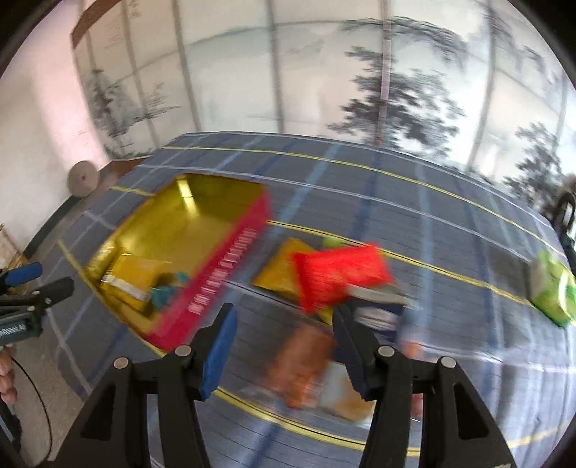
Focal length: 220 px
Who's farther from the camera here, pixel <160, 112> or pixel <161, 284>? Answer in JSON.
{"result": "pixel <160, 112>"}
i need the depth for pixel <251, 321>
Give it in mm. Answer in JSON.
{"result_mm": 214}
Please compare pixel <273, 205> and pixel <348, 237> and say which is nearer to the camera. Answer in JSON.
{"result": "pixel <348, 237>"}
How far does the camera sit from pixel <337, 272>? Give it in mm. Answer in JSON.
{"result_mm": 214}
